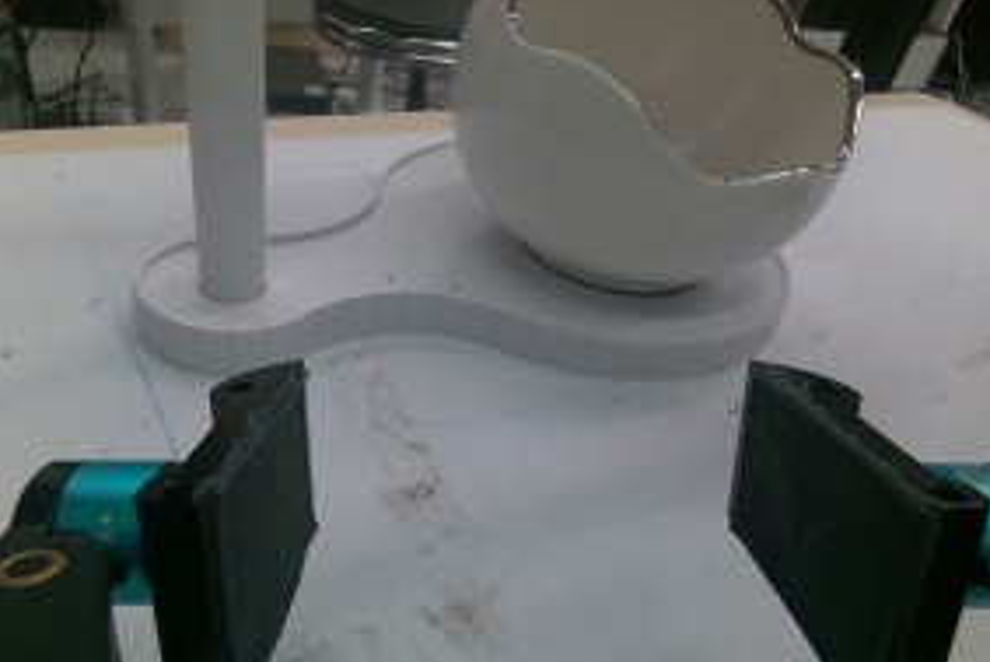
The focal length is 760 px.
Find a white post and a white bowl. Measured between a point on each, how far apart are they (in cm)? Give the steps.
White post: at (225, 26), depth ≈ 18.5 cm
White bowl: at (666, 197), depth ≈ 22.0 cm
Offset in the image plane ≈ 12.2 cm
Depth offset = 22.0 - 18.5 = 3.5 cm
Straight-line distance = sqrt(offset in the image plane^2 + depth offset^2) = sqrt(12.2^2 + 3.5^2) = 12.7 cm
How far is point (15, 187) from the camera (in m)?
0.289
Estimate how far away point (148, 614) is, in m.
0.162
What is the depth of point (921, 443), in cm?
25.3
